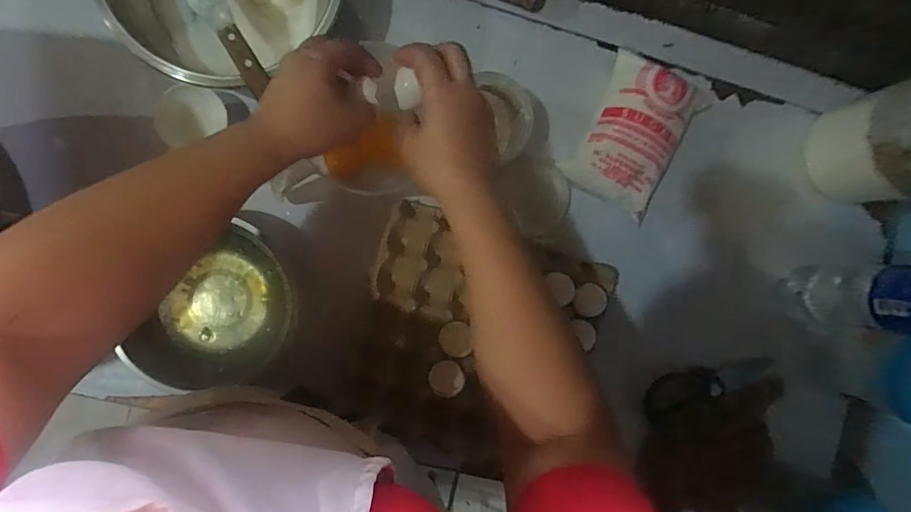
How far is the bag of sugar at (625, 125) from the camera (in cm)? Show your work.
Opposite edges: (670, 68), (598, 196)
Actual size: about 18.5 cm
Size in the image = sqrt((670 - 598)^2 + (196 - 68)^2) = 147 px
Focal length: about 480 px
Depth = focal length * actual size / size in the image = 480 * 18.5 / 147 = 60.4 cm
